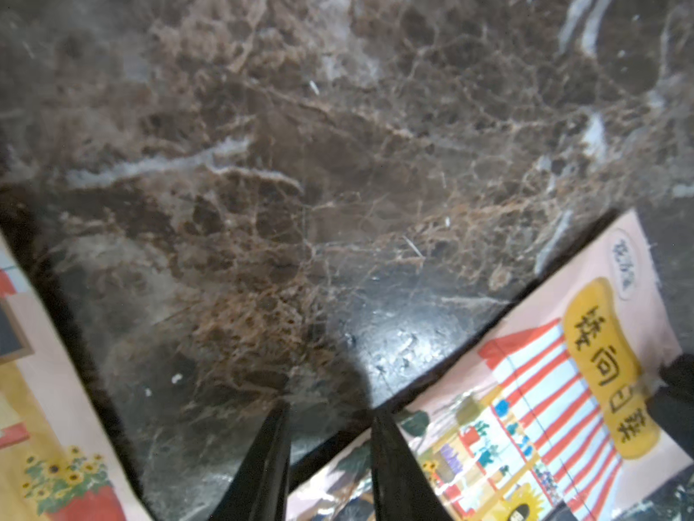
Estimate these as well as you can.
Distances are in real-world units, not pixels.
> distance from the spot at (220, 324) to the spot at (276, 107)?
6.1 centimeters
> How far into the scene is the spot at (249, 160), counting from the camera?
8.0 centimeters
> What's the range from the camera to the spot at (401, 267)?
9.6 centimeters
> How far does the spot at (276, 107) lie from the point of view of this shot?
7.9 centimeters
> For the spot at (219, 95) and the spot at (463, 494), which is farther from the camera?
the spot at (463, 494)
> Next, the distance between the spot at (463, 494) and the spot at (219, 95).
15.0 centimeters
